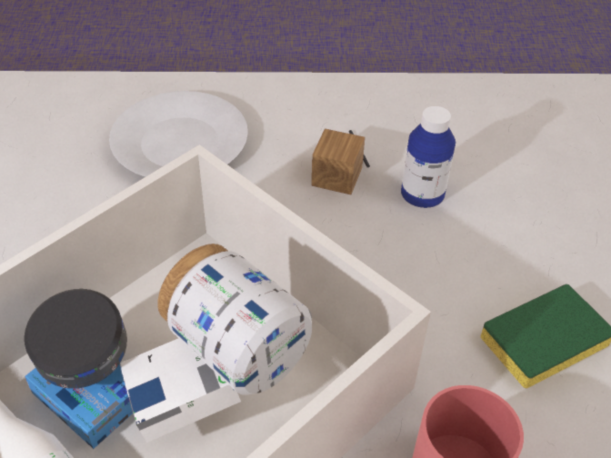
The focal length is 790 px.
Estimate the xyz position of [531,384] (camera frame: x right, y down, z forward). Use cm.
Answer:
(21.3, 14.7, 75.5)

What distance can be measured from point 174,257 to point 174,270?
21.3 cm

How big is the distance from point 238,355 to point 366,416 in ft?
0.51

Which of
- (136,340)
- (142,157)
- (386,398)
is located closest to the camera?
(386,398)

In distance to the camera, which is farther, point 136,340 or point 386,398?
point 136,340

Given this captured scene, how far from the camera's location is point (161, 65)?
7.938 feet

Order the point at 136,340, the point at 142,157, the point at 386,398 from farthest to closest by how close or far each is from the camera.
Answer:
the point at 142,157 > the point at 136,340 > the point at 386,398

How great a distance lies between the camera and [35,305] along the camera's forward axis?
0.74 m

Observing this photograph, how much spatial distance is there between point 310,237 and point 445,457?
0.750ft

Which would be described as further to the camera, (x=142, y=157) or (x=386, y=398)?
(x=142, y=157)

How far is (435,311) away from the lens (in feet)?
2.69

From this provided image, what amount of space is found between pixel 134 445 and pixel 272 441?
18.1 centimetres

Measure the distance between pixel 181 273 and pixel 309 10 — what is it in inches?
84.51

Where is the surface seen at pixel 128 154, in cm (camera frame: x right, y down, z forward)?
(-21.6, -9.2, 95.8)

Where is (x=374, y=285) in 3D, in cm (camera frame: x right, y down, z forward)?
(5.9, 4.9, 69.0)

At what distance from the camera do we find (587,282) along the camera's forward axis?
0.85 m

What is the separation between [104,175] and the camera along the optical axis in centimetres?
94.9

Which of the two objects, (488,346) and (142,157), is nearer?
(488,346)

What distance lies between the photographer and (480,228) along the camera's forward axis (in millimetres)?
901

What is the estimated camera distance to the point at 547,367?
74.8 cm

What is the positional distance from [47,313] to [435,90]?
24.26 inches

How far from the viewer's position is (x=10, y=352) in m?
0.75

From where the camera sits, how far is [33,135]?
1.00 metres
